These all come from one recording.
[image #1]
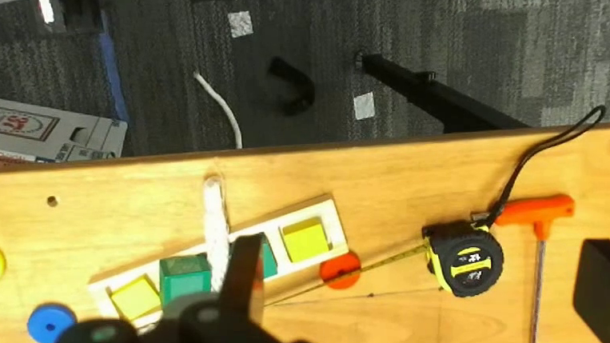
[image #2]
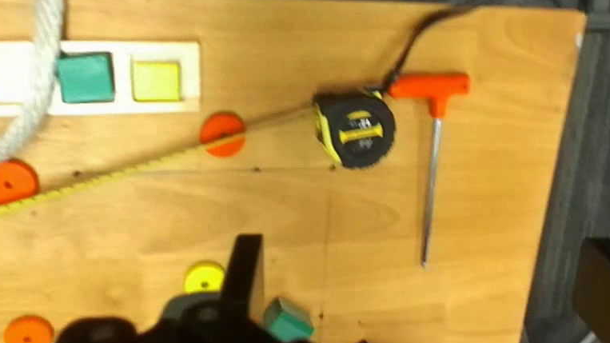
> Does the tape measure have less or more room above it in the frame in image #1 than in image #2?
more
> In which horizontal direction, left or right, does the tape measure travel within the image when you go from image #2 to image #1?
right
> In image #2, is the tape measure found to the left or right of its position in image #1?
left
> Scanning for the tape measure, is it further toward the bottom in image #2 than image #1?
no
